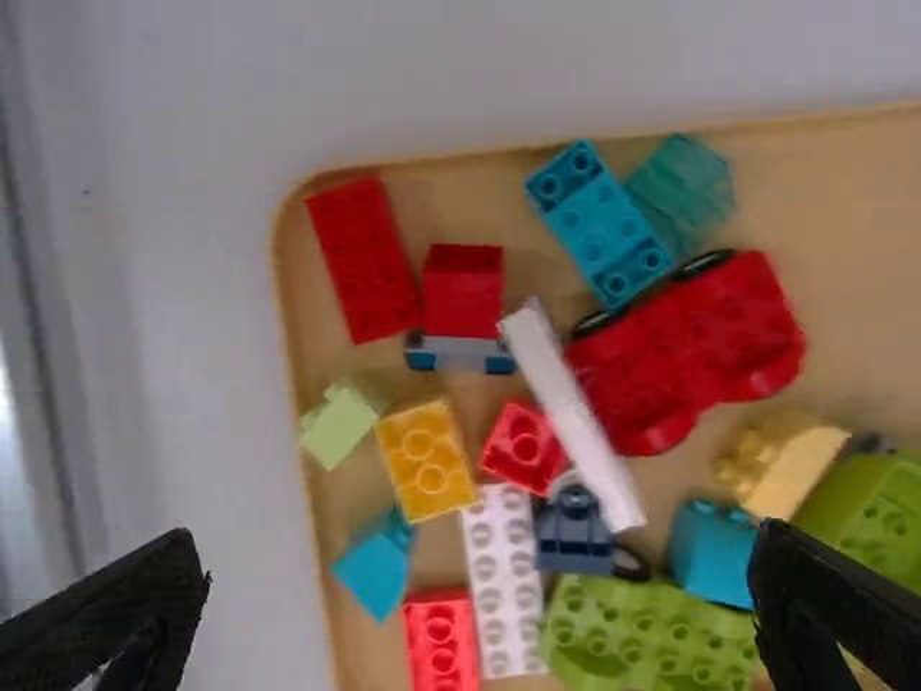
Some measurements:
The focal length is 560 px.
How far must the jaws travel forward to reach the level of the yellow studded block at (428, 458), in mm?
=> 126 mm
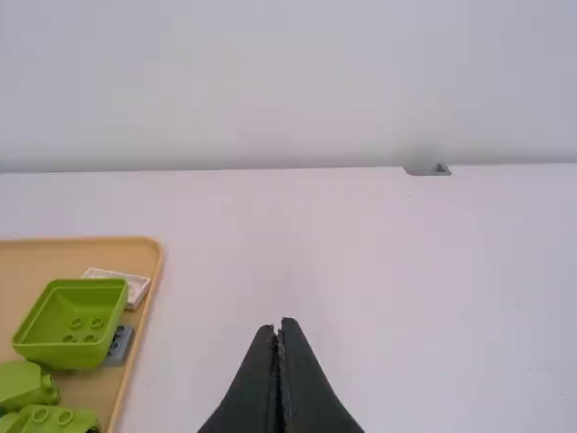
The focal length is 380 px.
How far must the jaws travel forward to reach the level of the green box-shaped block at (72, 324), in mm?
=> 145 mm
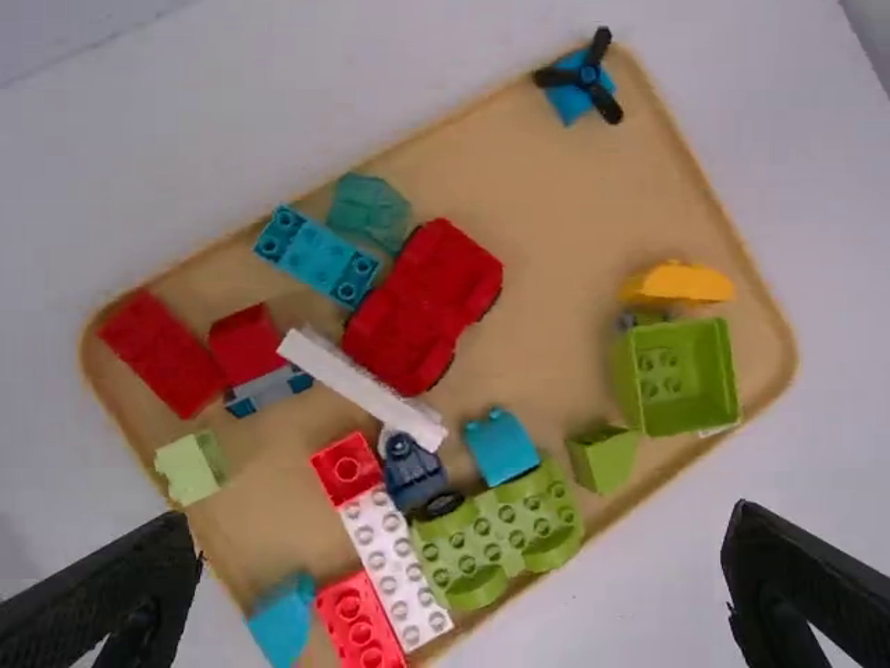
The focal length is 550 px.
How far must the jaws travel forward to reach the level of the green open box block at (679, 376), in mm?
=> 219 mm
